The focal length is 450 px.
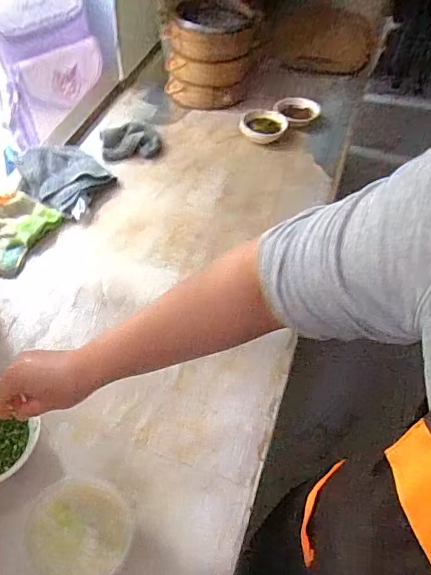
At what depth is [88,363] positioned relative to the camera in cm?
41.7

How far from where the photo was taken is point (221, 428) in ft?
1.85

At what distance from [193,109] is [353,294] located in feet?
2.95

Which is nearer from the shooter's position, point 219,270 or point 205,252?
point 219,270

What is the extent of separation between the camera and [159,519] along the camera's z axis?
47.3 centimetres

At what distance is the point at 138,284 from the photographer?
0.72 m

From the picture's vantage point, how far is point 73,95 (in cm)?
121.1

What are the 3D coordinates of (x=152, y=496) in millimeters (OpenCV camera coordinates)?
(-74, 247, 491)

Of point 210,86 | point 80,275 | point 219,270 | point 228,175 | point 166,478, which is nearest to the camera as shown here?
point 219,270

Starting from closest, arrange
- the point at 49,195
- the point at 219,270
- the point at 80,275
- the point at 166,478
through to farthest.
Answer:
the point at 219,270 → the point at 166,478 → the point at 80,275 → the point at 49,195

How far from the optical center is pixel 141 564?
43.5 centimetres

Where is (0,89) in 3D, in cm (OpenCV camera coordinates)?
(-52.1, -45.6, 114.4)

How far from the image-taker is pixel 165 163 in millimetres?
943

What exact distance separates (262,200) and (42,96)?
2.065ft

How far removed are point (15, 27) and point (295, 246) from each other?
3.619ft

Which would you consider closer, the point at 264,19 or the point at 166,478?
the point at 166,478

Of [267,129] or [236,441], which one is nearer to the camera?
[236,441]

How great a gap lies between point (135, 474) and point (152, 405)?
0.10m

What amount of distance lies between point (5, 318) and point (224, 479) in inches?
15.70

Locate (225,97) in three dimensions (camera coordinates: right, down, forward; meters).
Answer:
(0.010, -0.395, 1.105)

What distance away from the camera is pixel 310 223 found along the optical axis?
1.128ft

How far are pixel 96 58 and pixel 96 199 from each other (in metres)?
0.55

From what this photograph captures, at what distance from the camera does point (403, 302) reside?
0.26 m
